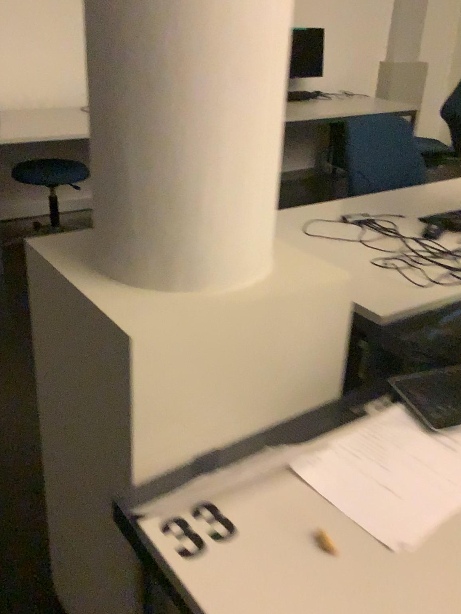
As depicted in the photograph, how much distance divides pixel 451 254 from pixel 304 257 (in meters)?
0.92

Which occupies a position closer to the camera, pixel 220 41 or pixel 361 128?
pixel 220 41

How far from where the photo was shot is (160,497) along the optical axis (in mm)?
1015

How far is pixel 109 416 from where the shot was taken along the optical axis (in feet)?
3.52

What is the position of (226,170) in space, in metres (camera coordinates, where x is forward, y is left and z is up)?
(1.00, 0.01, 0.22)

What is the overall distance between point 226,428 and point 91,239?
427 millimetres

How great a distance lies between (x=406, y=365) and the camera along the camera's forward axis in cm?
159

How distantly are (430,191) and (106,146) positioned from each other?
72.8 inches

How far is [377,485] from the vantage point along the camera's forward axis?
3.34 ft

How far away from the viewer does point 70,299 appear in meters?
1.10

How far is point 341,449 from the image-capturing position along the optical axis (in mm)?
1092

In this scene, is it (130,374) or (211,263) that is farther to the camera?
(211,263)

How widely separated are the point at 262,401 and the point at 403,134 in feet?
6.39

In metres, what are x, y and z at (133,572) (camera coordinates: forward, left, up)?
(1.19, 0.18, -0.49)

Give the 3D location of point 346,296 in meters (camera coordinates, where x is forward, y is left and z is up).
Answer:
(1.41, -0.26, 0.02)

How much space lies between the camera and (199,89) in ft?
3.05

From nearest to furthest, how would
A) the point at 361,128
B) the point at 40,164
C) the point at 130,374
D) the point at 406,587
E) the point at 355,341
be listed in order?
the point at 406,587
the point at 130,374
the point at 355,341
the point at 361,128
the point at 40,164

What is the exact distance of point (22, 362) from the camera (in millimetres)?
2682

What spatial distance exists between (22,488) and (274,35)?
63.1 inches

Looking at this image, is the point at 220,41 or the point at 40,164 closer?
the point at 220,41

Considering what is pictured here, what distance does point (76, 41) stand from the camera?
13.1 ft

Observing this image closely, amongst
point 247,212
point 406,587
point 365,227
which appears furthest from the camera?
point 365,227

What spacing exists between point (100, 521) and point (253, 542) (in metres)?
0.45
